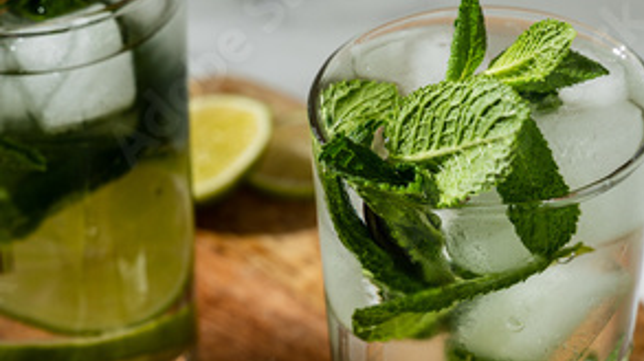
The depth of the ice cube at pixel (546, 315) is 19.5 in.
